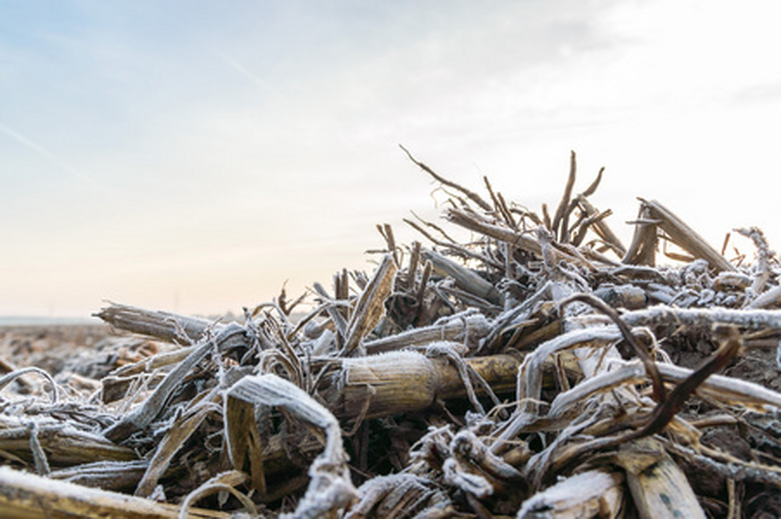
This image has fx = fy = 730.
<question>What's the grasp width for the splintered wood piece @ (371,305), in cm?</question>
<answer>approx. 1.9 cm</answer>
